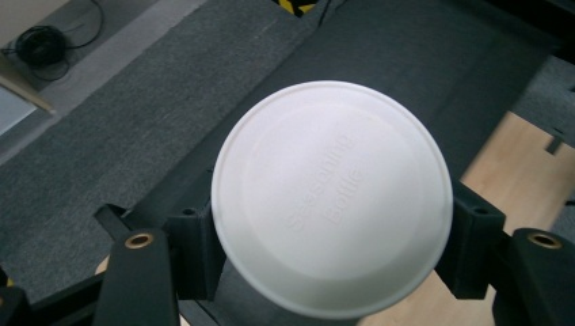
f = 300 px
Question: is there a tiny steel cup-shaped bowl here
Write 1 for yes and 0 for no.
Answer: 0

Question: Depth estimate for the point at (16, 117), please. Use m. Tell me briefly.
Answer: 1.40 meters or so.

Question: distance from camera to the point at (162, 67) in m? Tell me briefly.
Answer: It's about 1.53 meters away.

Question: Locate the round white lid and estimate the distance from the camera (m).
Answer: (331, 197), 0.08 meters

